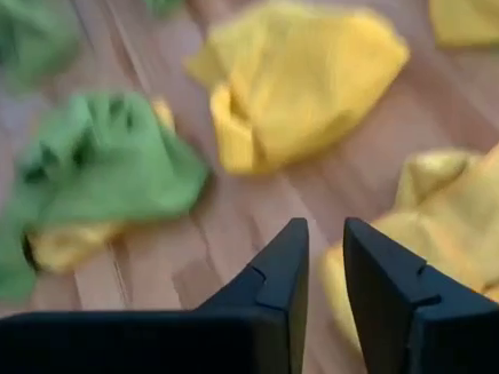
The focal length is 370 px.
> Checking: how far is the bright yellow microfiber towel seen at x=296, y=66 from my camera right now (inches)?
12.1in
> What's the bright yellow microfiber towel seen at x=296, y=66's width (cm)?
16.7cm
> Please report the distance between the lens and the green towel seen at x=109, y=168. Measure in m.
0.324m
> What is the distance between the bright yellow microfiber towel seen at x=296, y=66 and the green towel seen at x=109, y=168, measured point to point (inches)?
7.3in
